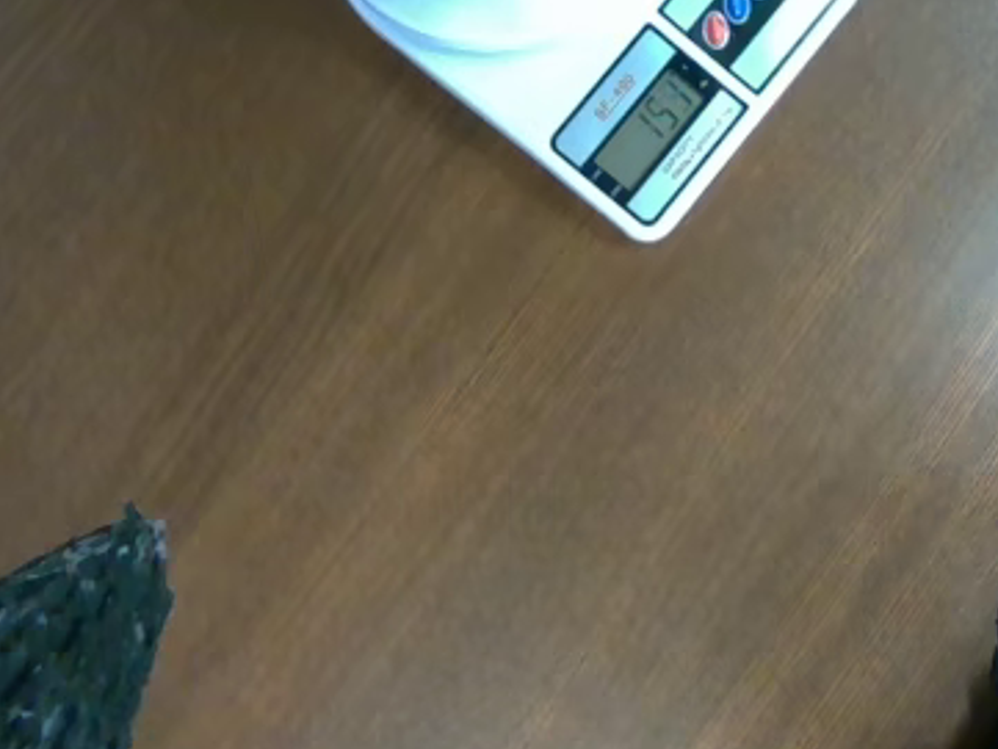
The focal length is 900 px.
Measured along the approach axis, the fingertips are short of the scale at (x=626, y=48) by 12.1 in.
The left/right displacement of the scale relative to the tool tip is 0.5 in right.
